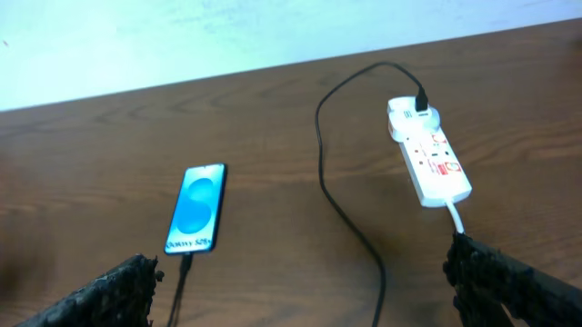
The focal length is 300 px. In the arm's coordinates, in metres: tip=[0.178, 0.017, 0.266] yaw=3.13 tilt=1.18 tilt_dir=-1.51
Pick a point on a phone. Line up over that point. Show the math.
Phone: pixel (196, 212)
Where the gripper would land: below the image
Error right in the image ≈ -0.188 m
Error up in the image ≈ 0.211 m
Image right, in the arm's axes = (cos(yaw), sin(yaw)) = (cos(3.13), sin(3.13)) = (-1.000, 0.012)
Image up, in the arm's axes = (-sin(yaw), cos(yaw)) = (-0.012, -1.000)
Move = error right · image right + error up · image up = -0.188 · (-1.000, 0.012) + 0.211 · (-0.012, -1.000) = (0.185, -0.213) m
Goal = tip + move = (0.178, 0.017) + (0.185, -0.213) = (0.363, -0.196) m
Distance to move = √(0.185² + (-0.213)²) = 0.282 m
Lined up to begin with (within 0.02 m)? 0.282 ≥ 0.02, so no
